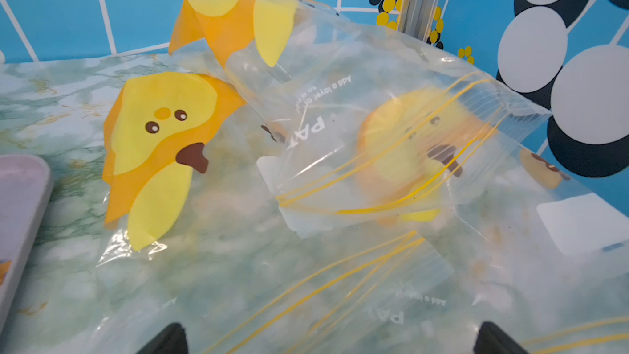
How far forward of the tool tip is the ziploc bag at x=607, y=311, along the tool axis in cm? Around 7.0 centimeters
Is the ziploc bag at x=607, y=311 located on the left relative to the gripper in this image? No
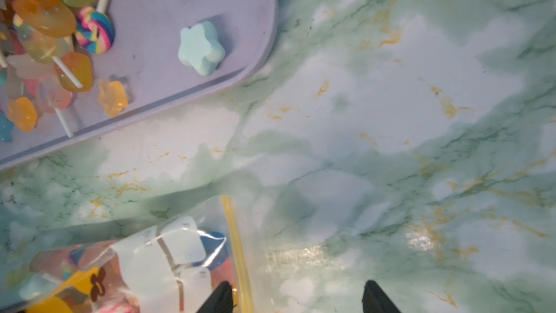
How far forward of the tool tip is the lilac tray at x=155, y=4, along the tool axis in cm? Around 9.3 centimeters
Is the ziploc bag at x=136, y=283 located on the left relative to the gripper in this image? Yes
